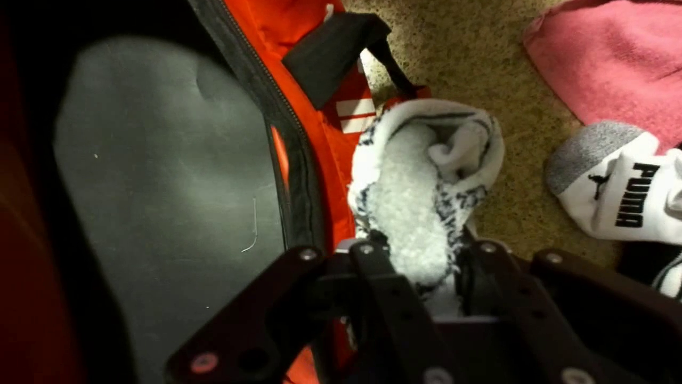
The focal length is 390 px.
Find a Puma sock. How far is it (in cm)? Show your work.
Location: (614, 183)
Endpoints: (611, 239), (619, 123)
Size in pixels = sqrt((619 - 611)**2 + (239 - 123)**2) = 116 px
Actual size ~ 9.4 cm
Distance from the camera = focal length * actual size / size in pixels = 390 * 9.4 / 116 = 31.6 cm
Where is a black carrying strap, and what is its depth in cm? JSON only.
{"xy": [321, 59], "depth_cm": 22.5}
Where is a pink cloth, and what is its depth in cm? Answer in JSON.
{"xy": [602, 44], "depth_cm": 31.8}
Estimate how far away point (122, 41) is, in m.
0.350
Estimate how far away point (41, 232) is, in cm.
32.5
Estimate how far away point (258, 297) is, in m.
0.102
